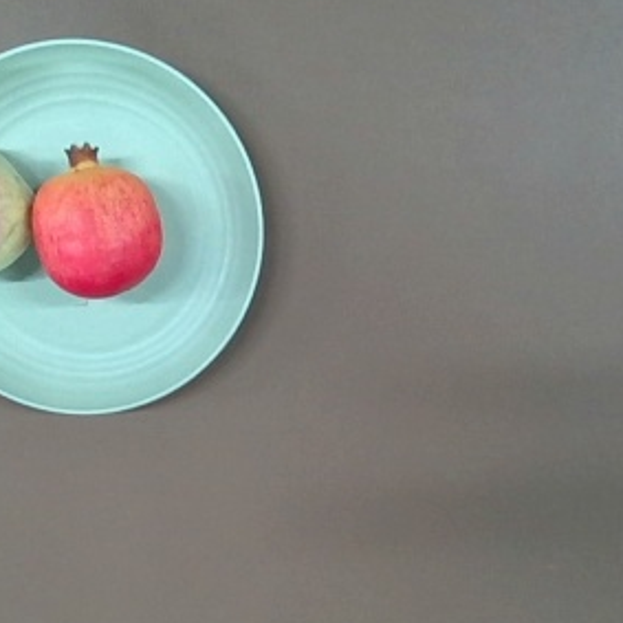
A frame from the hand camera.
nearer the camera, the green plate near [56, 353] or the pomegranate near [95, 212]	the pomegranate
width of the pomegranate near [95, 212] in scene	78mm
